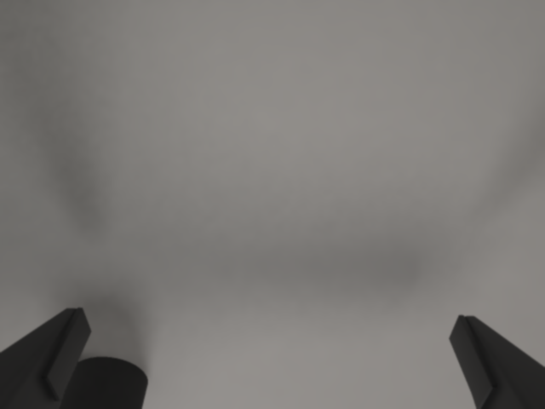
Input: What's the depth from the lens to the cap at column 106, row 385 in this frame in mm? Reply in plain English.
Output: 127 millimetres or so.
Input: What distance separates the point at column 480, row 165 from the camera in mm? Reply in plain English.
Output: Roughly 95 millimetres.
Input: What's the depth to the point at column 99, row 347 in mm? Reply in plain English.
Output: I'd estimate 132 millimetres.
